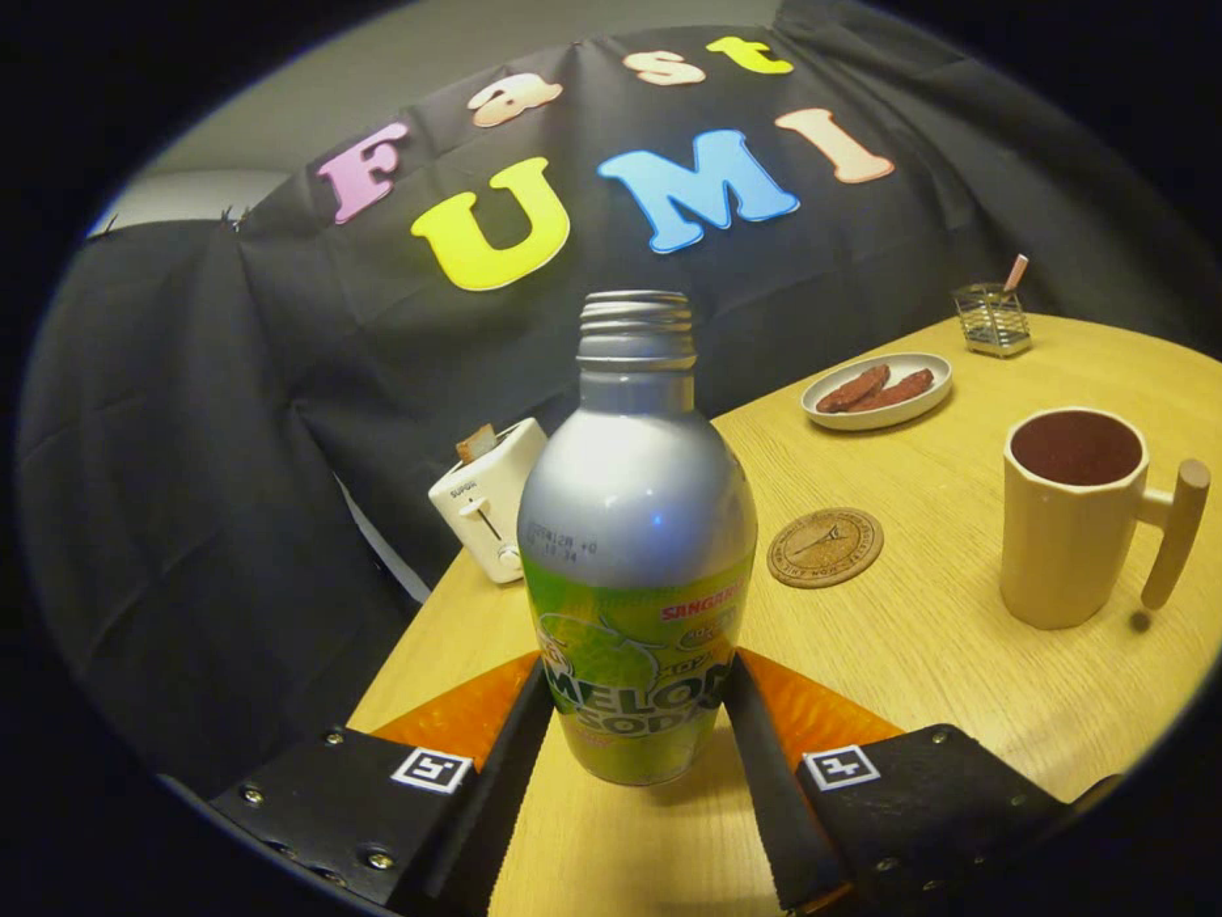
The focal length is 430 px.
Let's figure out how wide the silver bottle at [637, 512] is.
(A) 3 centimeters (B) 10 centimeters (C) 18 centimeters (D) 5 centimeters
D

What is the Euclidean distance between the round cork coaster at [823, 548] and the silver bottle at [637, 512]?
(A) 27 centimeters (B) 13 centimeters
A

